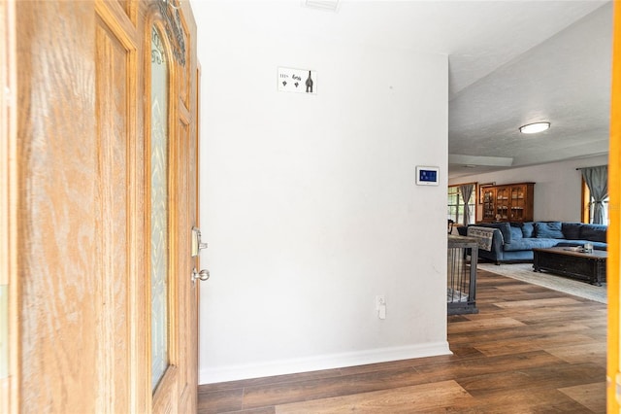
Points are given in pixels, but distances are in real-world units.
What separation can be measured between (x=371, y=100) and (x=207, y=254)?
1.67 meters

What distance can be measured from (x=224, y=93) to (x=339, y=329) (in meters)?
1.91

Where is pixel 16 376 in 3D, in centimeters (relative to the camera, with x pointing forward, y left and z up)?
(27, 31, -18)

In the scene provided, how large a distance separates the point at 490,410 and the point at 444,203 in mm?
1392

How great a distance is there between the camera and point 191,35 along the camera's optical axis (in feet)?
3.39

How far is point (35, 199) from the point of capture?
297mm

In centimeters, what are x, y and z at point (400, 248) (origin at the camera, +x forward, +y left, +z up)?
(210, -72, -33)

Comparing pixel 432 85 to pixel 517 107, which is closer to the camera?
pixel 432 85

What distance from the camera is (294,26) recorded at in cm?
181

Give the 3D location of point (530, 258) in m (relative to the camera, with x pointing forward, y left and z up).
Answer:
(5.95, -5.02, -1.19)

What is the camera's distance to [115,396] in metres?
0.48

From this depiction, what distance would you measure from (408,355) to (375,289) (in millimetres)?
600

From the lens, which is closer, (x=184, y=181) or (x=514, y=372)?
(x=184, y=181)

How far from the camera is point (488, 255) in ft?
19.2

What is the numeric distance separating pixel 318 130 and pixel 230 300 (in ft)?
4.55

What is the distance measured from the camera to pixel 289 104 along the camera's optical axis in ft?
6.27

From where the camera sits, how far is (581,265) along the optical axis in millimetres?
4301

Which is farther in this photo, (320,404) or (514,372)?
(514,372)

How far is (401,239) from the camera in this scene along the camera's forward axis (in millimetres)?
2104

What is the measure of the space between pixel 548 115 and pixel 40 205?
524 cm

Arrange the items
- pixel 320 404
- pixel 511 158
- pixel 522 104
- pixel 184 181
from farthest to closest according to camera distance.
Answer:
1. pixel 511 158
2. pixel 522 104
3. pixel 320 404
4. pixel 184 181

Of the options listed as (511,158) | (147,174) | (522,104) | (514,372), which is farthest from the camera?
(511,158)

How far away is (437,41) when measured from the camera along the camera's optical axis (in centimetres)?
197
